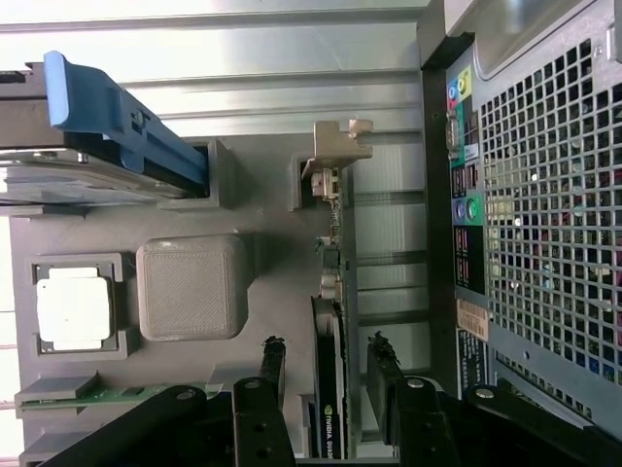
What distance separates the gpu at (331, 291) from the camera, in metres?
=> roughly 0.175 m
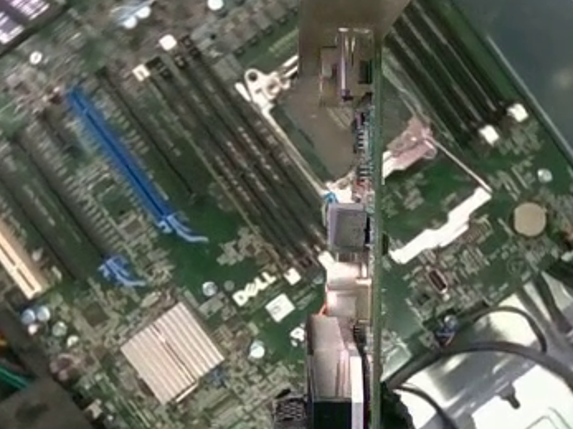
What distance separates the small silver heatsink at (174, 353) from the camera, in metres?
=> roughly 0.365 m
